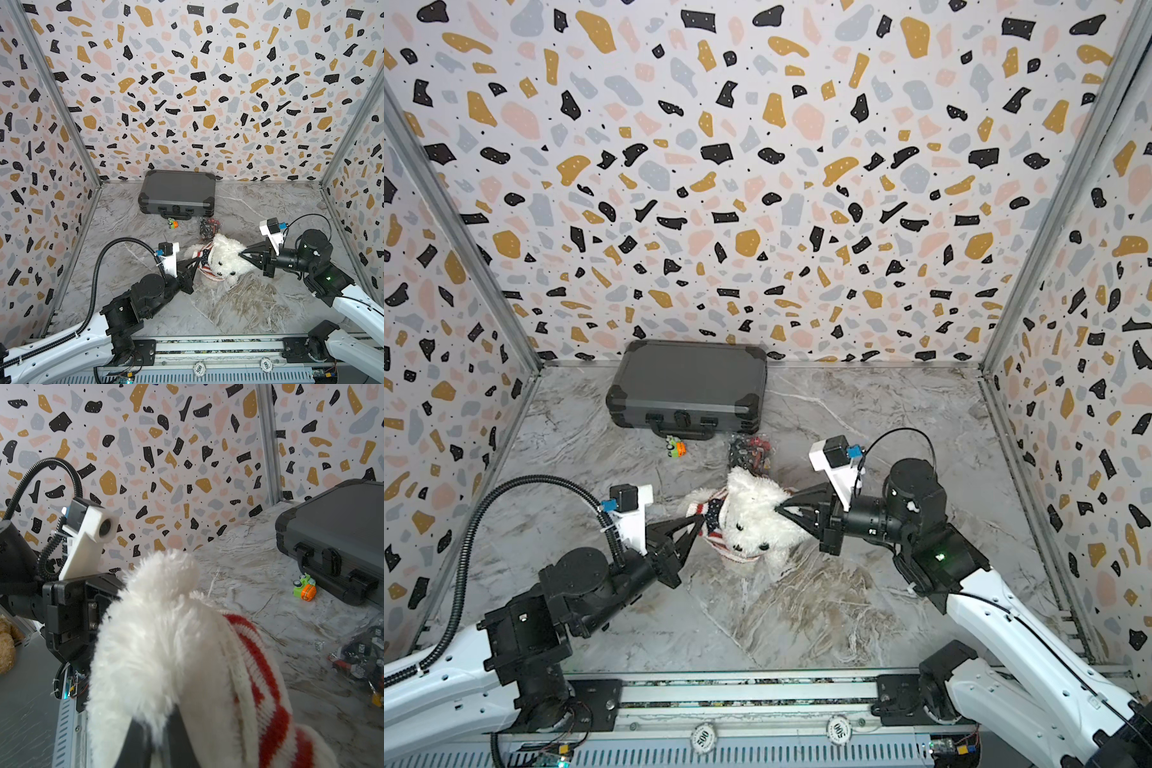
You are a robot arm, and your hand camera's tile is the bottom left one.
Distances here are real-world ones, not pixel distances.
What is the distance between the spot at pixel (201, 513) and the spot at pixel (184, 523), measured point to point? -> 7.2 cm
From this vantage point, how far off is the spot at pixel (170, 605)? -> 9.3 cm
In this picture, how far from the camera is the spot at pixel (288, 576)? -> 54.0 cm
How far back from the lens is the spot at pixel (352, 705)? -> 32.6 cm
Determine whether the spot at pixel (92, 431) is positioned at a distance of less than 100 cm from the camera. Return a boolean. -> true
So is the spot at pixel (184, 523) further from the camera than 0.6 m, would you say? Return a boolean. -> true
